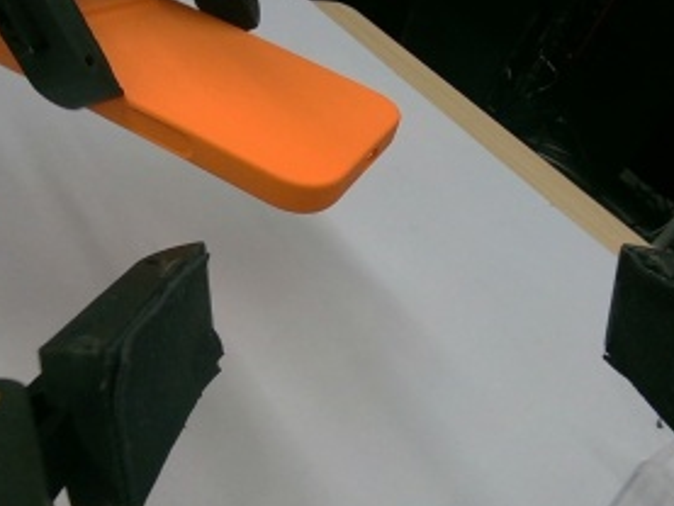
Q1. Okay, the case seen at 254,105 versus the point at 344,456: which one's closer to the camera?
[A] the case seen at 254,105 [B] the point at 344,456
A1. A

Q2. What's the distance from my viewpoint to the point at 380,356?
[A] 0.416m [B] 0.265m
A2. B

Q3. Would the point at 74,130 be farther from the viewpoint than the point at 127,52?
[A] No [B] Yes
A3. B

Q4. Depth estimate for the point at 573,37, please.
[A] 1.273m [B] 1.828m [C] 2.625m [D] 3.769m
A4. B

